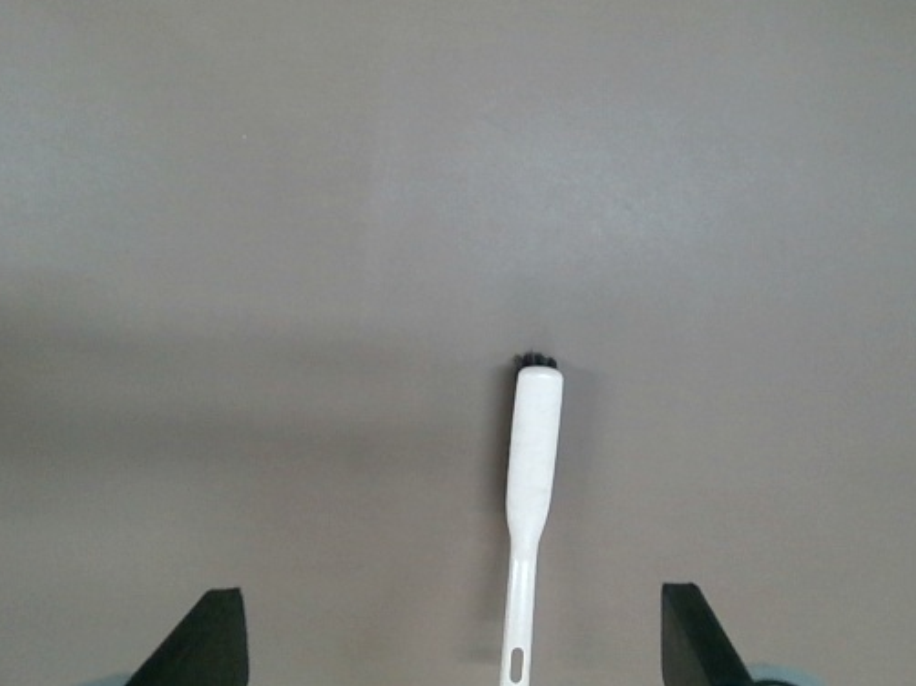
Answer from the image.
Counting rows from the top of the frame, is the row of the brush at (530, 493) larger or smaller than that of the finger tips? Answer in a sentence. The row number is smaller for the brush at (530, 493).
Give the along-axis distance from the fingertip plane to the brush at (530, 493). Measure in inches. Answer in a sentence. The fingertips would draw level with the brush at (530, 493) after a forward move of 16.5 inches.
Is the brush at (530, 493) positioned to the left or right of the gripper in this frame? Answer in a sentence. The side of the gripper that the brush at (530, 493) is on is the right.
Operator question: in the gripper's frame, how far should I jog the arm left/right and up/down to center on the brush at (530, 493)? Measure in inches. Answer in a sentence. The sideways and vertical offset from the gripper's axis to the brush at (530, 493) is 1.5 inches right and 4.7 inches down.
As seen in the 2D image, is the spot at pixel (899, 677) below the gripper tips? Yes.
